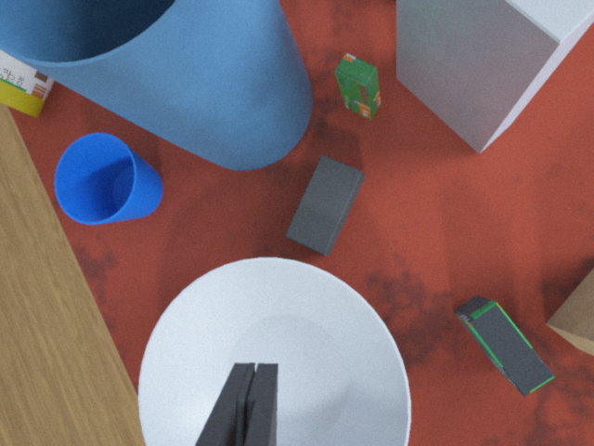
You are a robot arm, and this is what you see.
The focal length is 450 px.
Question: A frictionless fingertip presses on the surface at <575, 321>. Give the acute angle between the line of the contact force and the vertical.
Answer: approx. 90°

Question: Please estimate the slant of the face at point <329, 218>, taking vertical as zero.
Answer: approx. 90°

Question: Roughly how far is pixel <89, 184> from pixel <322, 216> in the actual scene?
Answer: approx. 179 mm

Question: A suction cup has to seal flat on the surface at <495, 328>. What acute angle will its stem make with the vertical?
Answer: approx. 0°

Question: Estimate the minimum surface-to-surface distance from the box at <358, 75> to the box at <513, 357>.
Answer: approx. 140 mm

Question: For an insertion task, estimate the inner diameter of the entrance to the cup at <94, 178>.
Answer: approx. 60 mm

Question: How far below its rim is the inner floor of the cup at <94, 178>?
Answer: approx. 51 mm

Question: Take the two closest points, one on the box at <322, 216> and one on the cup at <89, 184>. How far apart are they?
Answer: approx. 103 mm

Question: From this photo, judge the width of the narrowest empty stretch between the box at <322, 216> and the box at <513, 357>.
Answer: approx. 90 mm

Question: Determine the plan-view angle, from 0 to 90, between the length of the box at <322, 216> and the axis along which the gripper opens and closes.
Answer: approx. 66°

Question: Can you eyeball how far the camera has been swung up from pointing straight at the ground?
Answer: approx. 13°

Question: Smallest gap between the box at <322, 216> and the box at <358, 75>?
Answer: approx. 40 mm

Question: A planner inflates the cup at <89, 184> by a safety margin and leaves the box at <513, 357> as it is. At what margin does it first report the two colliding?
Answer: approx. 220 mm

